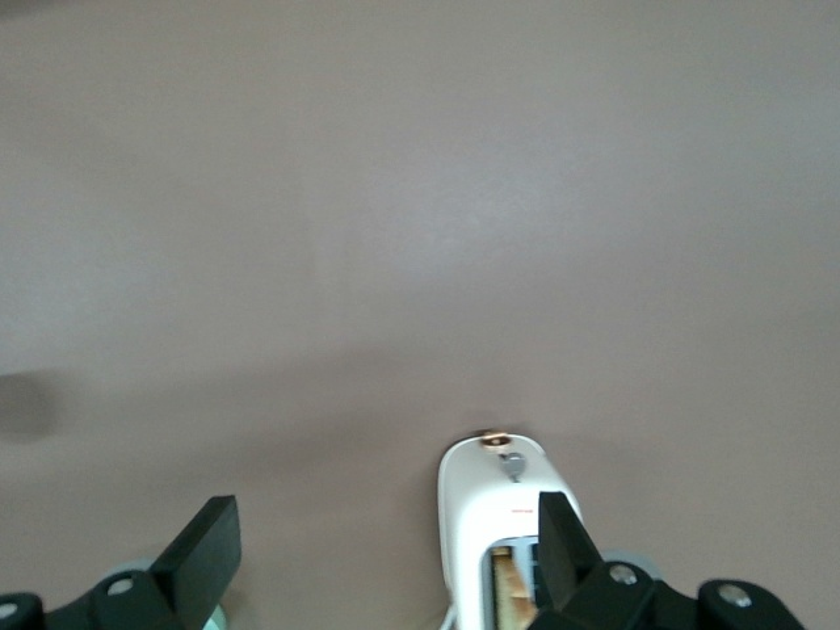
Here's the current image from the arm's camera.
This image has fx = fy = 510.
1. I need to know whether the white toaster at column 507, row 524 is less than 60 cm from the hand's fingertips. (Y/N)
Y
